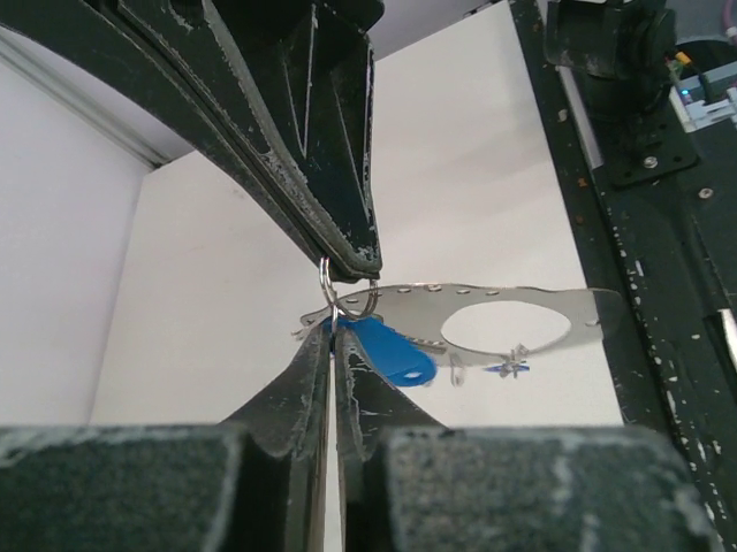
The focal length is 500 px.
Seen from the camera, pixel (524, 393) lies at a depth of 451mm.
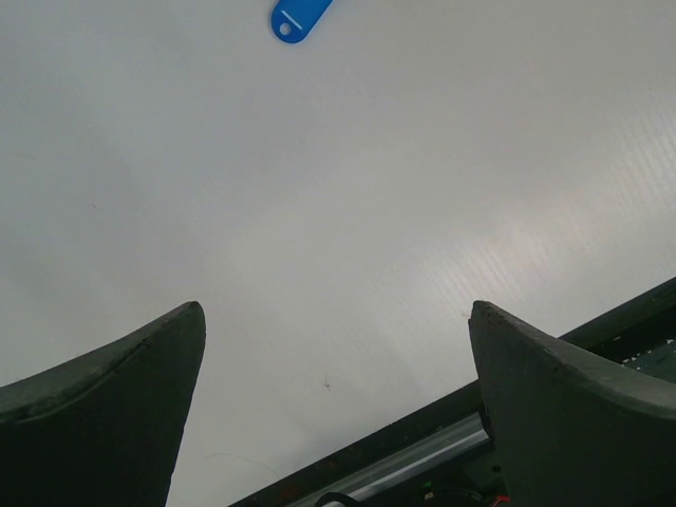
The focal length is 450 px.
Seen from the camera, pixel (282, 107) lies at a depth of 263mm.
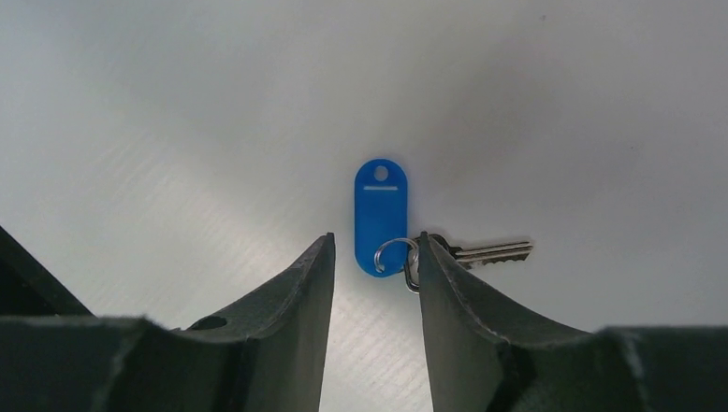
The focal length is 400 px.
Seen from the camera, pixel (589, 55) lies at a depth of 153mm.
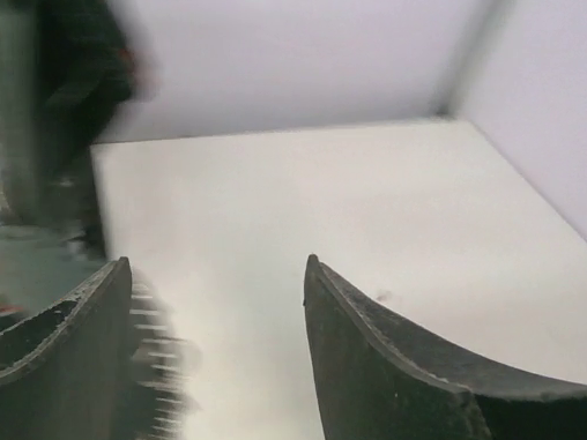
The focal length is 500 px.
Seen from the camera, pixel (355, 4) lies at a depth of 815mm.
